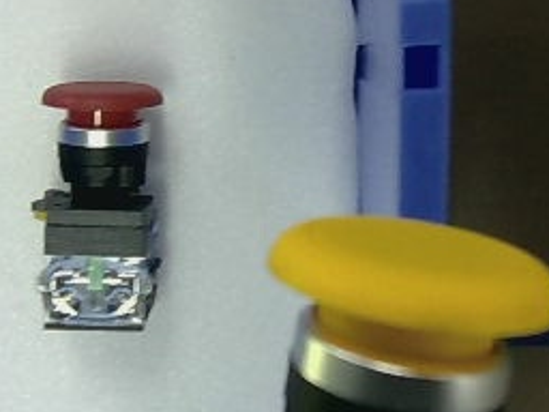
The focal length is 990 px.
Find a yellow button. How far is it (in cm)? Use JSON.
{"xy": [408, 292], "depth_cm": 13.5}
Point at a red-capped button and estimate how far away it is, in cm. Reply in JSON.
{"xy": [95, 101], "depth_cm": 30.6}
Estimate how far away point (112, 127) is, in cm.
31.4
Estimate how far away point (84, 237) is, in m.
0.32
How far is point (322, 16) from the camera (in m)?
0.34
